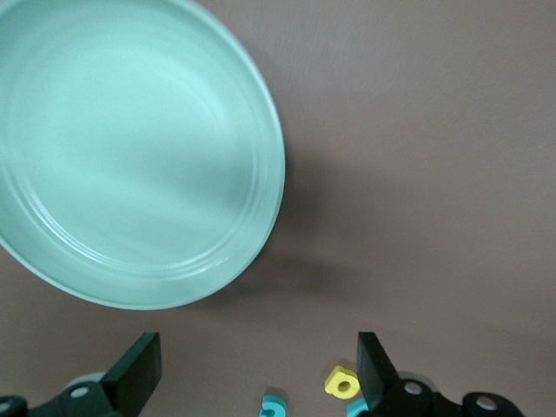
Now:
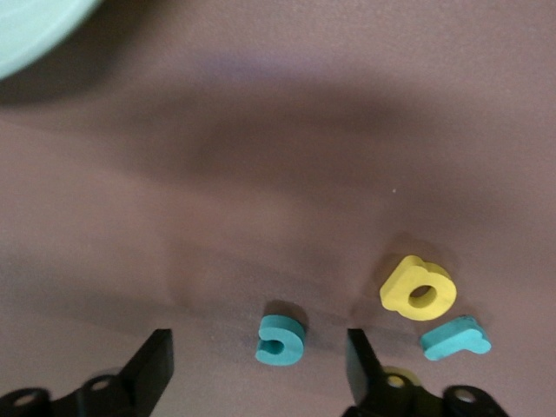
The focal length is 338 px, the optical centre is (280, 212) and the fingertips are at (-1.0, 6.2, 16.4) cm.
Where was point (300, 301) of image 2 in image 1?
[284, 387]
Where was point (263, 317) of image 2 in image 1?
[264, 396]
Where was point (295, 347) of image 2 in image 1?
[281, 414]
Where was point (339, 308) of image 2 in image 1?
[304, 391]
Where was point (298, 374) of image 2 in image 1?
out of view
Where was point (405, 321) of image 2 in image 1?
[337, 399]
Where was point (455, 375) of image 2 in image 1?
out of view
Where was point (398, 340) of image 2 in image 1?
[335, 409]
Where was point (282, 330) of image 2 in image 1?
[275, 404]
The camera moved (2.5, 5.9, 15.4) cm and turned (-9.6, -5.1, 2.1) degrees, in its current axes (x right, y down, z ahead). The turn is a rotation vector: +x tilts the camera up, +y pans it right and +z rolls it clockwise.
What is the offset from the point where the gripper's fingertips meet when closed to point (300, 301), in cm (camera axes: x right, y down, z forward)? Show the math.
In image 1: (284, 387)
Lens distortion: small, but the shift is too small to rely on once the turn is undone
Estimated depth ~ 14.5 cm
Right of the camera = (x - centre x) * depth / focal length = (300 - 280) * 14.5 / 338 = 0.9 cm
Down from the camera = (y - centre y) * depth / focal length = (301 - 212) * 14.5 / 338 = 3.8 cm
From the fingertips = (right, down, depth) - fingertips = (0.9, 3.8, 14.5) - (-1.0, 6.2, 16.4) = (1.9, -2.4, -1.9) cm
Would closing now pinch that exact spot? no
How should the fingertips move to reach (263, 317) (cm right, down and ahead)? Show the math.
In image 1: (264, 396)
Lens distortion: small
With the camera's turn undone = (264, 396) rotated by (9.6, 5.1, -2.1) degrees = (300, 328)
Disparity in x = 300 - 263 = 37 px
Pixels from centre = 300 - 280 = 20 px
Depth = (focal length * move right - pixels from centre * move ahead) / disparity = (338 * 2.5 - 20 * 15.4) / 37 = (845 - 308) / 37 = 537 / 37 = 14.5 cm
Right of the camera = (x - centre x) * depth / focal length = (263 - 280) * 14.5 / 338 = -0.7 cm
Down from the camera = (y - centre y) * depth / focal length = (317 - 212) * 14.5 / 338 = 4.5 cm
From the fingertips = (right, down, depth) - fingertips = (-0.7, 4.5, 14.5) - (-1.0, 6.2, 16.4) = (0.3, -1.7, -1.9) cm
Would closing now pinch that exact spot? no
